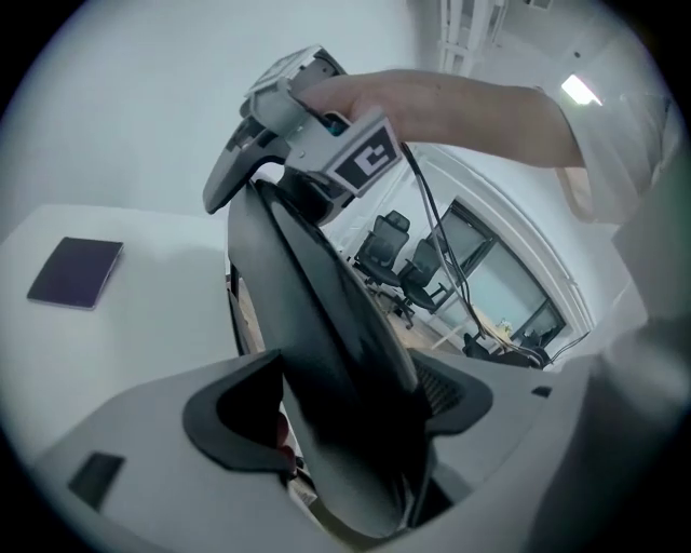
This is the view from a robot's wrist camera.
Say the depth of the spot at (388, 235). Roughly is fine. 7 feet
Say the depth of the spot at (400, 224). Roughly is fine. 7 feet
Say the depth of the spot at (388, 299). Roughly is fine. 8 feet
